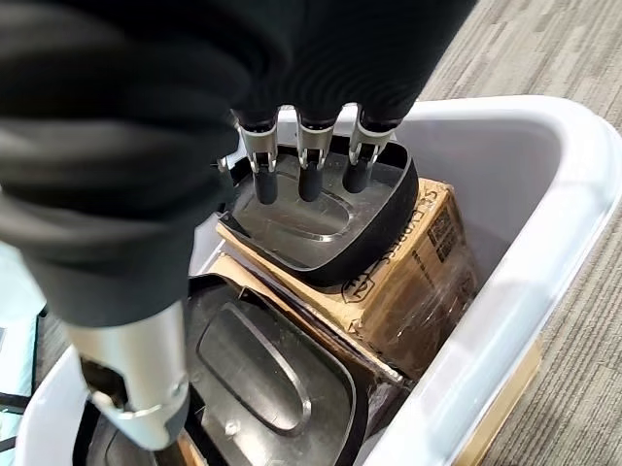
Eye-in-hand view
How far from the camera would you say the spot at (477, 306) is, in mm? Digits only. 176
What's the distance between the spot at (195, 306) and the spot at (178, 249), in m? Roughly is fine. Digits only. 0.34
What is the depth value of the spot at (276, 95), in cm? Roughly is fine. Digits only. 8
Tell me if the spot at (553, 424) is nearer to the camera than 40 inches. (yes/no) Yes
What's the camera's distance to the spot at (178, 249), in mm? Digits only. 61
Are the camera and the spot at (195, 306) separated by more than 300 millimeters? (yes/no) Yes
